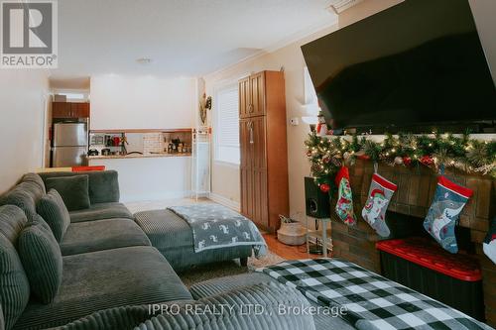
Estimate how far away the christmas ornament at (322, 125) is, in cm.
342.3
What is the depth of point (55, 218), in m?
2.295
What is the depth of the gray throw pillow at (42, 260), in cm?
149.0
